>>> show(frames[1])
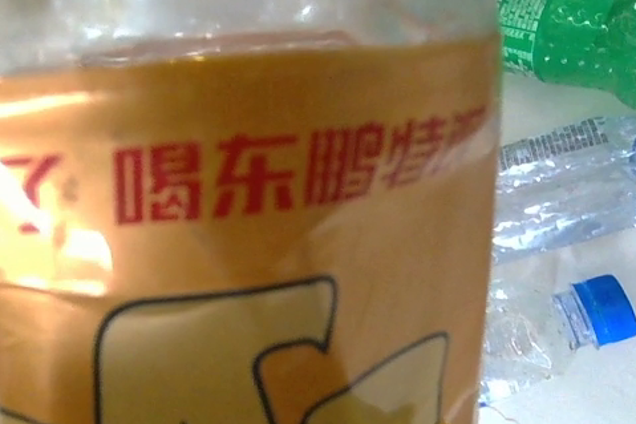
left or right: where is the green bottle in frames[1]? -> Right.
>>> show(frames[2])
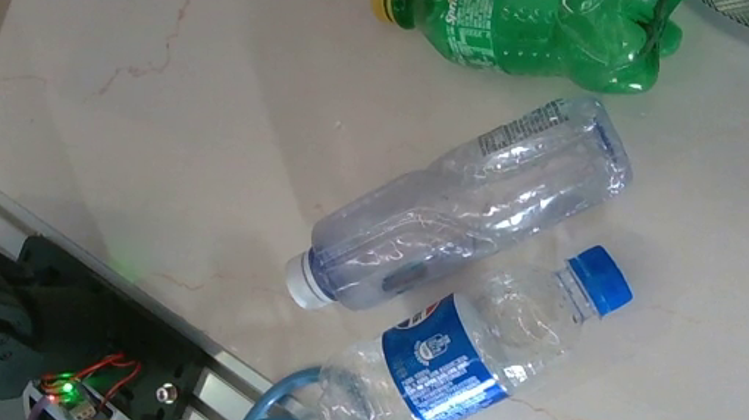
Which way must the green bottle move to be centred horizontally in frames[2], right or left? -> Left.
